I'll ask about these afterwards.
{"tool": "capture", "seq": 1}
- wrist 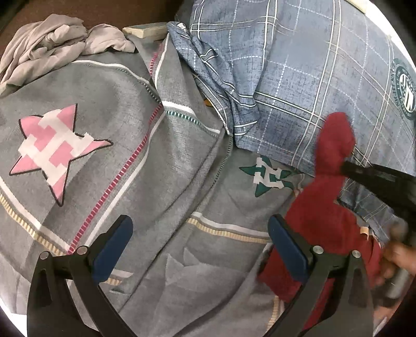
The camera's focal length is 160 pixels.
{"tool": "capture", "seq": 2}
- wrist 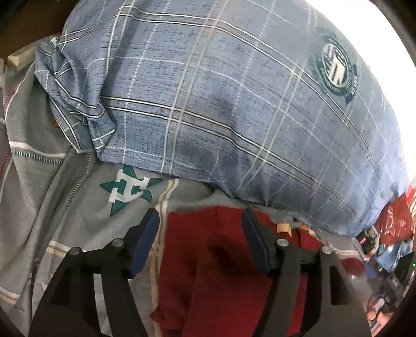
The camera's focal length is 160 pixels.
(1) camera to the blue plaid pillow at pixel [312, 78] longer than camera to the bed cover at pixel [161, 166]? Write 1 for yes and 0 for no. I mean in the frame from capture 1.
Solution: 1
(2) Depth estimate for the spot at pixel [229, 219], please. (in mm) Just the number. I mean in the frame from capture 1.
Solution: 191
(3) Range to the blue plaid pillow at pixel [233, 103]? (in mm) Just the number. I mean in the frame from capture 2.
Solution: 208
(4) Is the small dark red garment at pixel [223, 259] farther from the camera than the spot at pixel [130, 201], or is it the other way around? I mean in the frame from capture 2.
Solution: spot at pixel [130, 201]
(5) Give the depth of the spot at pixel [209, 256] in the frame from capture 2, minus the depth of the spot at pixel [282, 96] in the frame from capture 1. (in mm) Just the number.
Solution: -58
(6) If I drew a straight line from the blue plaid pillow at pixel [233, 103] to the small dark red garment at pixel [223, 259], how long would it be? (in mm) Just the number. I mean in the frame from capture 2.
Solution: 203
